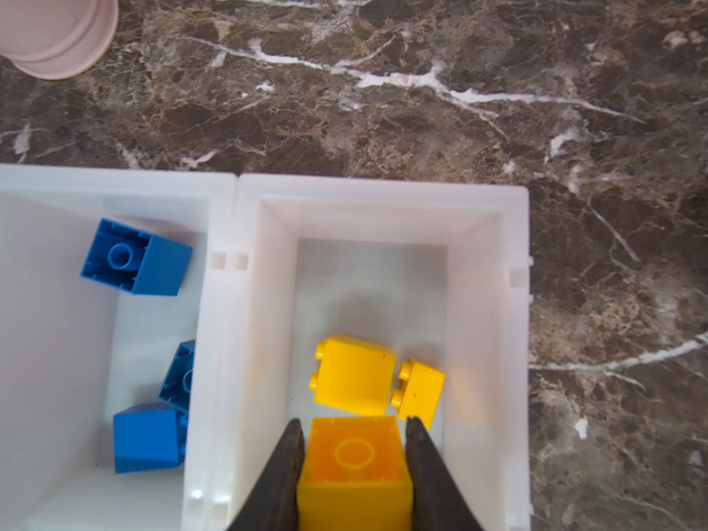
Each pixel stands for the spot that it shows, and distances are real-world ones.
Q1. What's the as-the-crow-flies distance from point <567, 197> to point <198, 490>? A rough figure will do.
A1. 251mm

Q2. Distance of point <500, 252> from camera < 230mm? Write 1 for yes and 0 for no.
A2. 1

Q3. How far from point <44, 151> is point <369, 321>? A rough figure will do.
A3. 262mm

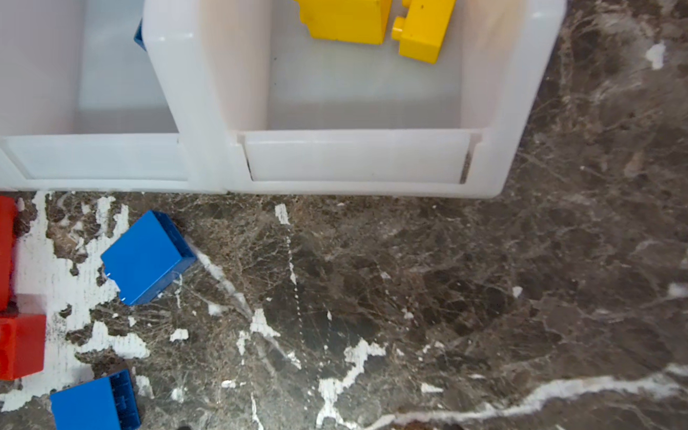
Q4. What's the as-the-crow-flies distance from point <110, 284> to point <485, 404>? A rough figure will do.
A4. 211mm

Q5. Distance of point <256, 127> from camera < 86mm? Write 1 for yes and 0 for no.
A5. 0

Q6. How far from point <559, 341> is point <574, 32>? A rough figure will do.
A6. 137mm

